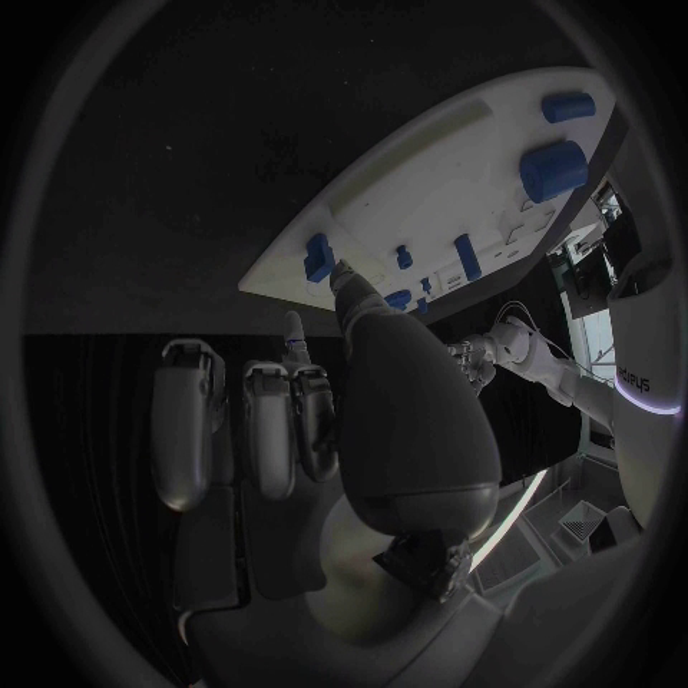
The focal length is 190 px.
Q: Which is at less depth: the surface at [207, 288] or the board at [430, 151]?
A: board at [430, 151]
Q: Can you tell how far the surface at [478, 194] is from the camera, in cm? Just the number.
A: 11.2
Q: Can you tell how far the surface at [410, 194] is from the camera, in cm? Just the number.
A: 10.6
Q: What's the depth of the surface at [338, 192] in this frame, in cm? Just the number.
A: 10.9
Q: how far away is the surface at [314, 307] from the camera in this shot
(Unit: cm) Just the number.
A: 28.2
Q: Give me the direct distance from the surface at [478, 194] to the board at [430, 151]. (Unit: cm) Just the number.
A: 7.0
